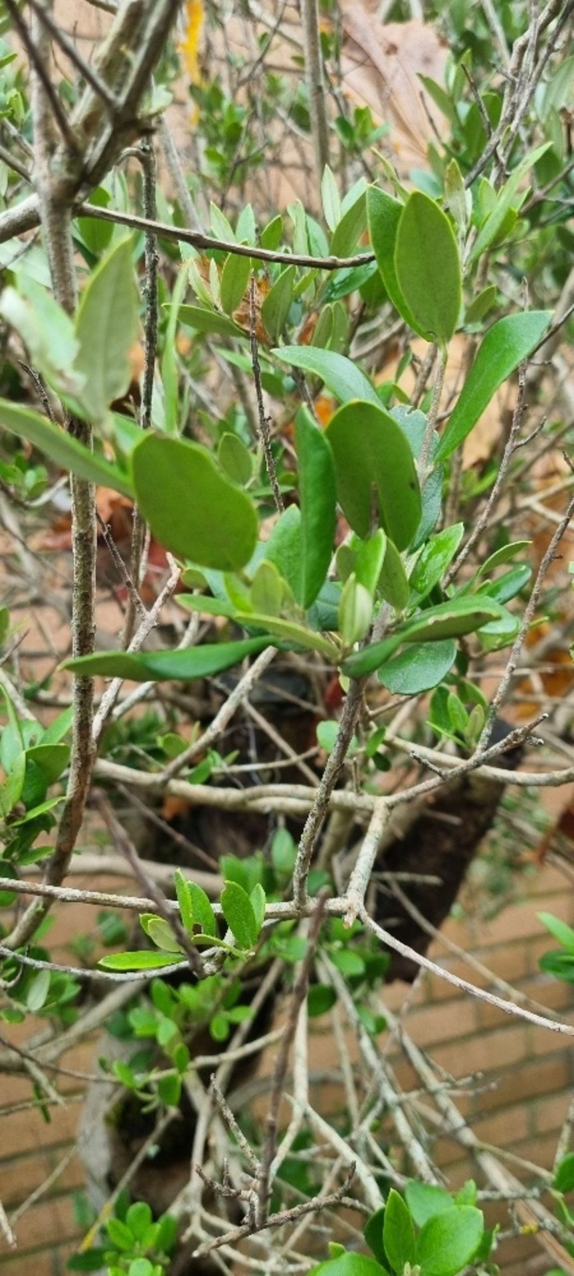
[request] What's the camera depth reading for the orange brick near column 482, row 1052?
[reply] 2.5 metres, roughly.
